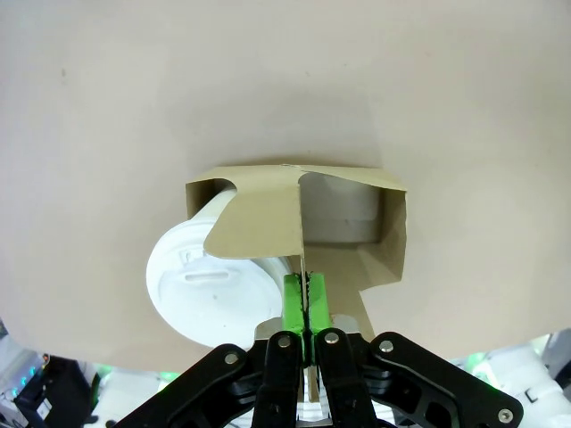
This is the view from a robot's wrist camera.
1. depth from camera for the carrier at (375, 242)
13.6 inches
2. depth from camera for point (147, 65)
11.8 inches
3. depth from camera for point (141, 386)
21.6 inches
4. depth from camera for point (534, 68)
10.7 inches
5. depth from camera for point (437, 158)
12.4 inches
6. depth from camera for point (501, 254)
13.5 inches
